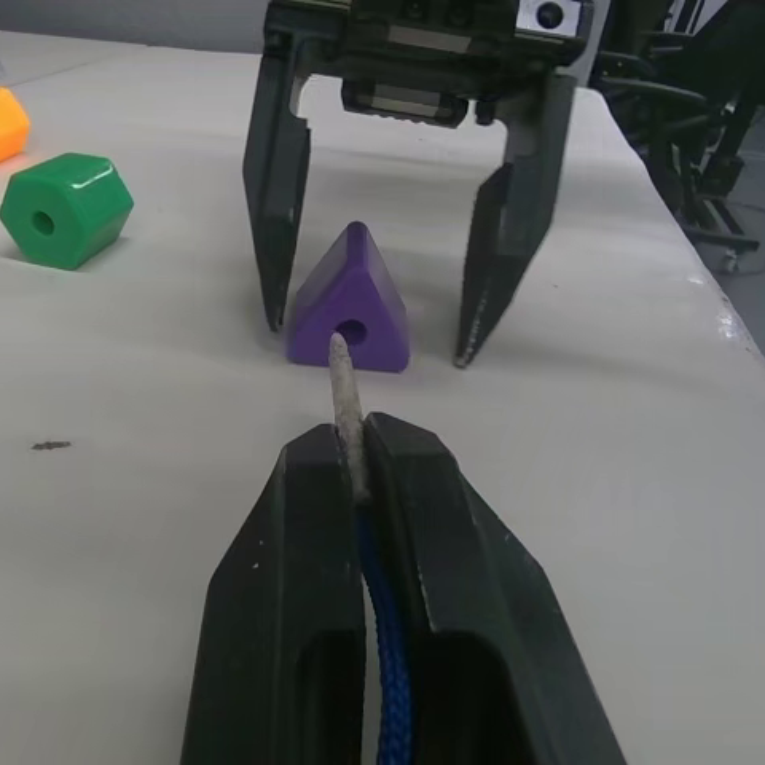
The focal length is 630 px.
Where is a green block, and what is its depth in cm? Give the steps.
Pixel: (67, 206)
Endpoints: (14, 241), (117, 174)
Span in pixels = sqrt((117 - 14)^2 + (241 - 174)^2) = 123 px
Real span: about 3.9 cm
Distance from the camera = focal length * real span / span in pixels = 630 * 3.9 / 123 = 20.0 cm
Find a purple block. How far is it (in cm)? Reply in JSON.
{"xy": [348, 295], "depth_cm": 15.2}
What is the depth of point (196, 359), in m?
0.163
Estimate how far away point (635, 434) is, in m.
0.148
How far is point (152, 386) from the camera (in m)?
0.152
